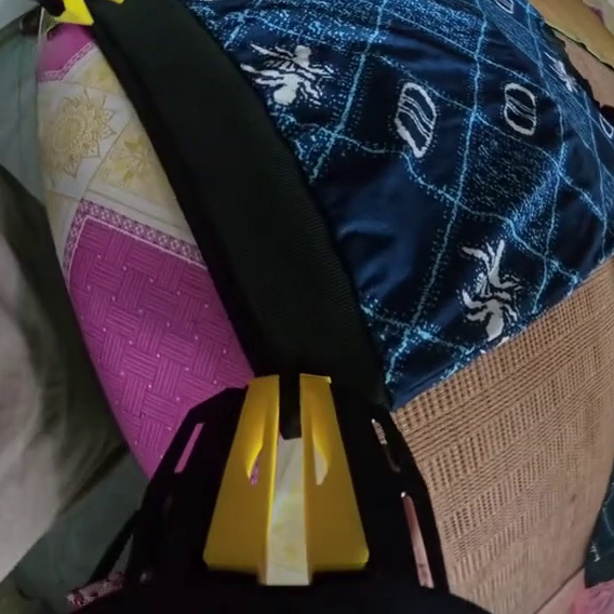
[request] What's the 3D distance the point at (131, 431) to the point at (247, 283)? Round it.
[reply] The distance is about 4 inches.
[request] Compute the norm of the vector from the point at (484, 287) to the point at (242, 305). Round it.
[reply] Around 5 inches.
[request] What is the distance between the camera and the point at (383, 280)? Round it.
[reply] 6 inches from the camera.
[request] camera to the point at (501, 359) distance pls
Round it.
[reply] Roughly 7 inches from the viewpoint.
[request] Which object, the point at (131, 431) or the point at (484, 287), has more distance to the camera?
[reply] The point at (484, 287) is more distant.
